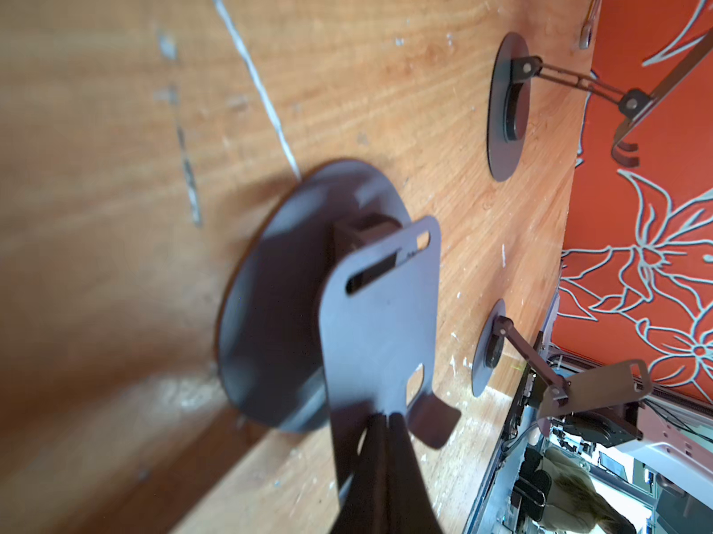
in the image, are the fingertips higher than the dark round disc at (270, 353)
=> No
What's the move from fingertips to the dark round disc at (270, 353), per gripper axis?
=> Left: 31mm, then up: 31mm, then back: 1mm
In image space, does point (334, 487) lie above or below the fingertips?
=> Below
